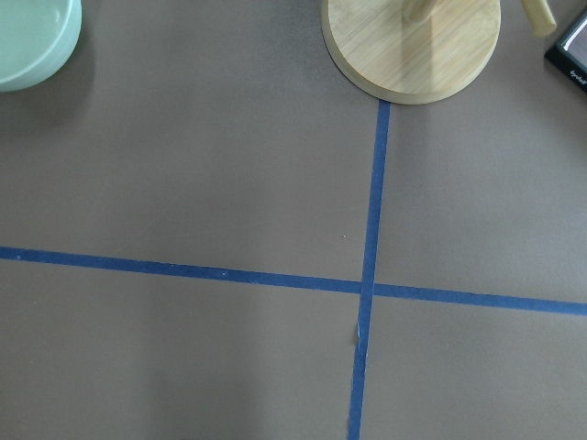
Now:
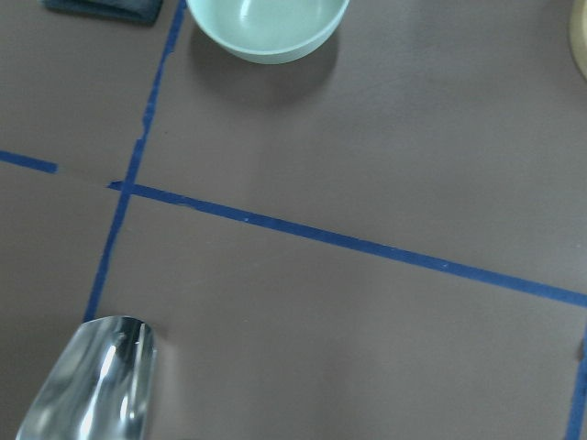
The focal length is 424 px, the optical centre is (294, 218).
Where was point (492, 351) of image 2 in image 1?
[277, 349]
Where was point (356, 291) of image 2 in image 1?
[141, 313]
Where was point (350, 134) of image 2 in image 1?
[116, 153]
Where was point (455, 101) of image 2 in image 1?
[216, 107]
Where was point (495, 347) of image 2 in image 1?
[280, 345]
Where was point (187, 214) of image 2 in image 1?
out of view
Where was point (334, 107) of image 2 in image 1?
[95, 127]
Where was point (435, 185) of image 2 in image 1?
[206, 195]
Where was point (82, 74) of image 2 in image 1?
out of view
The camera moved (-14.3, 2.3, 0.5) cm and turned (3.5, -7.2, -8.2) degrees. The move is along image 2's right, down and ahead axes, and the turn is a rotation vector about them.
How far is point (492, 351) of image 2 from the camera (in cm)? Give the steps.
Same point in image 1: (277, 349)
Lens distortion: small
Corrected for the turn = (277, 349) rotated by (-3.5, 7.2, 8.2) degrees = (310, 378)
Parallax in x = 310 - 492 = -182 px
Pixels from centre = 310 - 294 = 16 px
Depth = (focal length * move right - pixels from centre * move ahead) / parallax = (424 * (-14.3) - 16 * 0.5) / (-182) = (-6063.2 - 8) / (-182) = -6071.2 / (-182) = 33.4 cm
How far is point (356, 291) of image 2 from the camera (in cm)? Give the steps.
Same point in image 1: (141, 313)
Lens distortion: small
Corrected for the turn = (141, 313) rotated by (-3.5, 7.2, 8.2) degrees = (184, 318)
Parallax in x = 184 - 356 = -172 px
Pixels from centre = 184 - 294 = -110 px
Depth = (focal length * move right - pixels from centre * move ahead) / parallax = (424 * (-14.3) - (-110) * 0.5) / (-172) = (-6063.2 - (-55)) / (-172) = -6008.2 / (-172) = 34.9 cm
